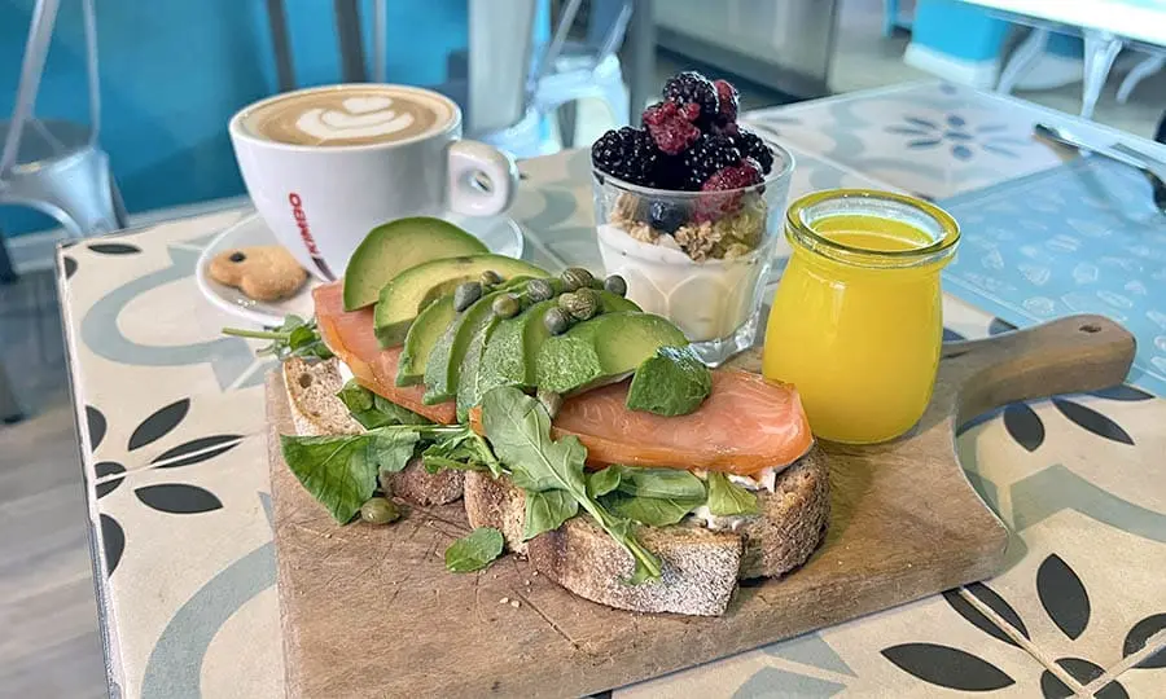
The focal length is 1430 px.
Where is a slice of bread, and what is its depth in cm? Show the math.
Location: (675, 545)
Edges: (470, 524), (823, 535)
Size in the image = sqrt((823 - 470)**2 + (535 - 524)**2) = 353 px
Actual size ~ 11.3 cm
Distance from the camera = focal length * actual size / size in the image = 1430 * 11.3 / 353 = 45.8 cm
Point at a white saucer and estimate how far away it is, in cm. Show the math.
Location: (301, 302)
Edges: (197, 284), (521, 229)
Size in the image = sqrt((521 - 197)**2 + (284 - 229)**2) = 329 px
Actual size ~ 15.7 cm
Distance from the camera = focal length * actual size / size in the image = 1430 * 15.7 / 329 = 68.2 cm
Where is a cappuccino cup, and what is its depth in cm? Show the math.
Location: (362, 165)
Edges: (240, 167), (512, 162)
Size in the image = sqrt((512 - 240)**2 + (167 - 162)**2) = 272 px
Actual size ~ 11.9 cm
Distance from the camera = focal length * actual size / size in the image = 1430 * 11.9 / 272 = 62.6 cm
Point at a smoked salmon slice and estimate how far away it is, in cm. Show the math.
Location: (604, 414)
Edges: (324, 341), (806, 449)
Size in the image = sqrt((806 - 324)**2 + (449 - 341)**2) = 494 px
Actual size ~ 16.3 cm
Distance from the camera = focal length * actual size / size in the image = 1430 * 16.3 / 494 = 47.2 cm
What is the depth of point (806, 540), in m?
0.472
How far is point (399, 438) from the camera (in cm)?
49.2
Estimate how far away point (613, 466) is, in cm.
46.2
